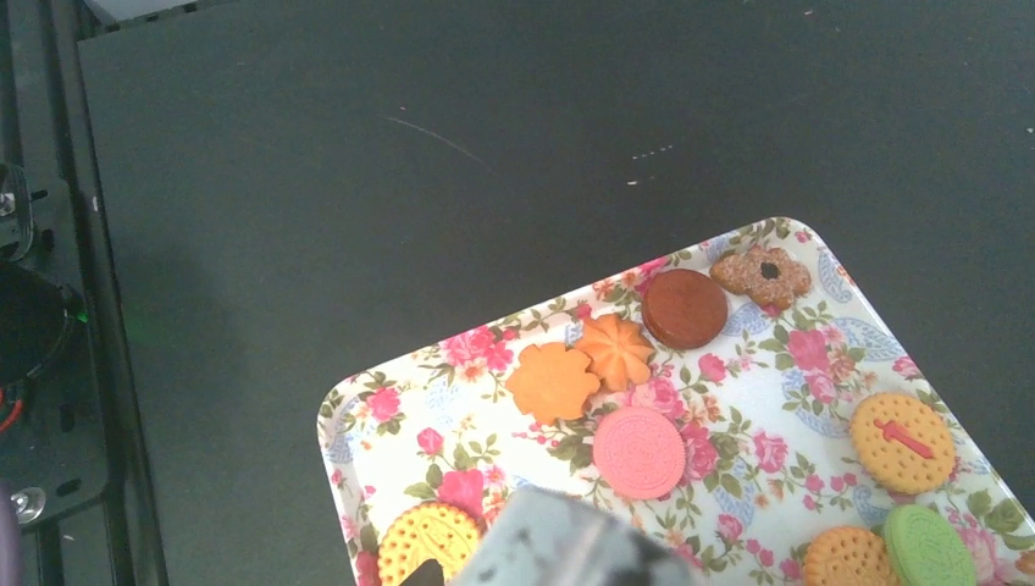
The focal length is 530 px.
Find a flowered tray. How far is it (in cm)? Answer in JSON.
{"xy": [429, 438], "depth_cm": 26.7}
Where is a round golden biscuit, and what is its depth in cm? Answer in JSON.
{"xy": [900, 432], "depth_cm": 25.8}
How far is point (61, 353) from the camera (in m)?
0.269
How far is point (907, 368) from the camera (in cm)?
27.4
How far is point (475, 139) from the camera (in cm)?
35.0
